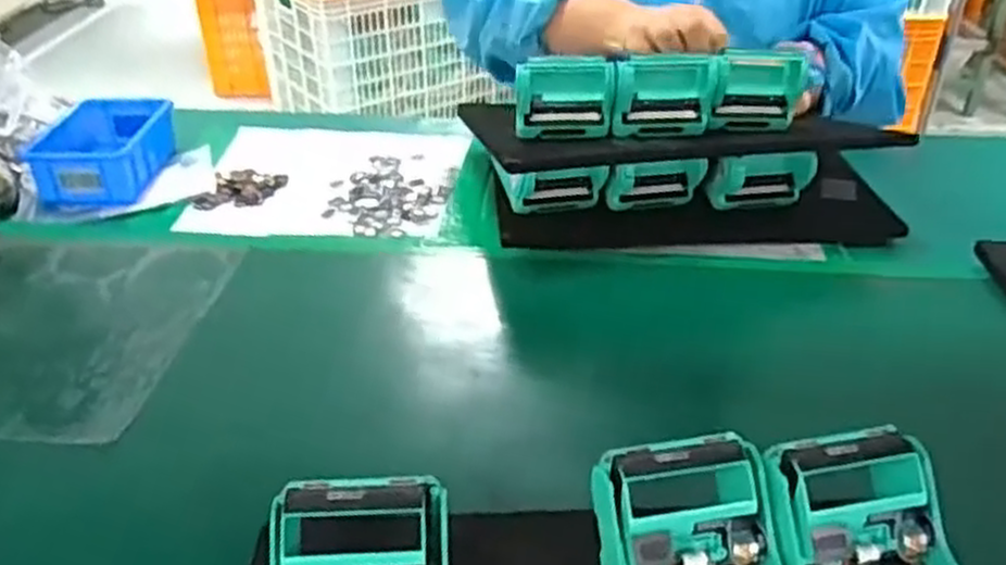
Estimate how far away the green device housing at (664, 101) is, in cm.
67.0
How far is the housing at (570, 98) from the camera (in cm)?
67.2
